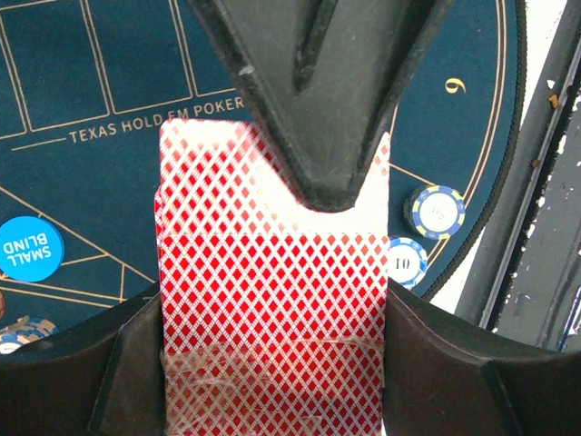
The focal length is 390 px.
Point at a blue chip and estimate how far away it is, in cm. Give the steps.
Pixel: (28, 245)
Endpoints: (28, 216), (28, 282)
Size in pixels = 282 - 216 = 66 px
Real size ~ 5.0 cm
Depth = focal length * real size / size in pixels = 390 * 5.0 / 66 = 29.5 cm
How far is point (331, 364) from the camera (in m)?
0.113
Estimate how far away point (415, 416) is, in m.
0.090
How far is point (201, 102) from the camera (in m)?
0.292
